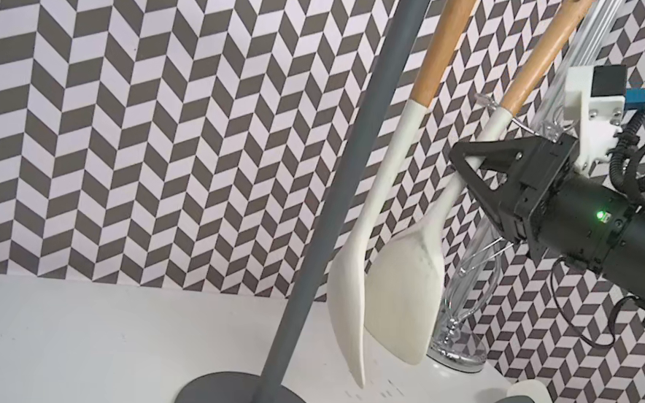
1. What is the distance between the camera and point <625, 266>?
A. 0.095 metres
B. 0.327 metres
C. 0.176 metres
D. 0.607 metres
B.
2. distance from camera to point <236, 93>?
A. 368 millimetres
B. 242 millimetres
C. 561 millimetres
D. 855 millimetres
C.
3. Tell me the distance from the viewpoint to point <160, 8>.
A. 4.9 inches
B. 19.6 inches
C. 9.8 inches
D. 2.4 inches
B.
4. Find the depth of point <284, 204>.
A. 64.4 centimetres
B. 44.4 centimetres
A.
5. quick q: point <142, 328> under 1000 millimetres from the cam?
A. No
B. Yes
B.
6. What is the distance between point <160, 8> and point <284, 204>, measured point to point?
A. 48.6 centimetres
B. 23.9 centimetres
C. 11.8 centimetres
B.
